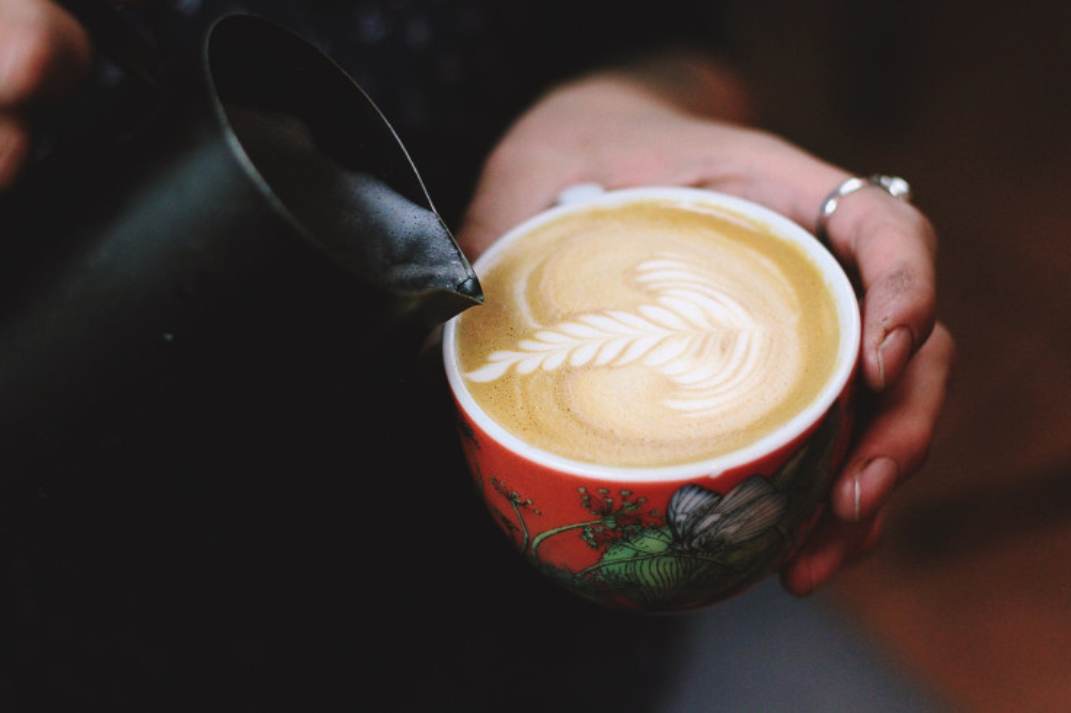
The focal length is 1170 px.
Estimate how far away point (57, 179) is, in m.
0.205
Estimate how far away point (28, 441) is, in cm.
20.4
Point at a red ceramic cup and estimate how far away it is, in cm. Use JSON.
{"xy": [678, 499], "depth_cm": 22.7}
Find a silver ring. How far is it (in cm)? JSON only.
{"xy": [856, 185], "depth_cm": 28.9}
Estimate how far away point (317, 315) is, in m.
0.198
